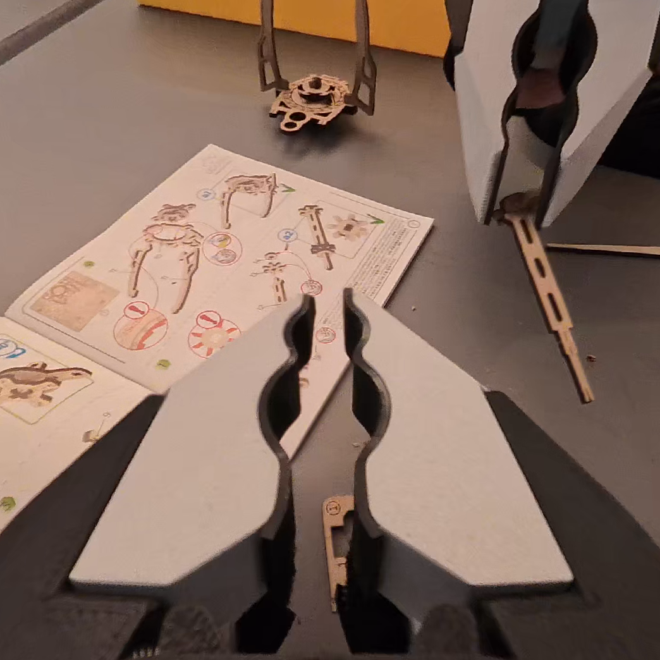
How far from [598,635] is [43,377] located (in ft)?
0.62

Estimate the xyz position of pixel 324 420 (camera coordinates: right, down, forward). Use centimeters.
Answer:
(-0.2, 3.5, 19.6)

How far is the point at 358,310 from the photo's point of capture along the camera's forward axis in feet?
0.40

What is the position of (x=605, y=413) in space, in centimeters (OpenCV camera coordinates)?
(11.0, 3.4, 20.3)

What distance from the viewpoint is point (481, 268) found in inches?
9.94

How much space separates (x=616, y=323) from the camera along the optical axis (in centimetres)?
23.4

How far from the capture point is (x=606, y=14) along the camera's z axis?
0.19 meters

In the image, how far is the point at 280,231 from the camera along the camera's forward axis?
0.861ft

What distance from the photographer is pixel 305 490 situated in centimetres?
17.8

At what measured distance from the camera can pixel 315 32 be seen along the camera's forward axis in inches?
16.09

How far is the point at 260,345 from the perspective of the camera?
10.9cm

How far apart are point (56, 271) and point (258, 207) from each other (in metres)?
0.10

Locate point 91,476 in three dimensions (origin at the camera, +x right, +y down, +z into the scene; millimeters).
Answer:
(-37, 23, 79)

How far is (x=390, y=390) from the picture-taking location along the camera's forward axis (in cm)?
9.5

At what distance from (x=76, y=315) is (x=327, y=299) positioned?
10.9 cm
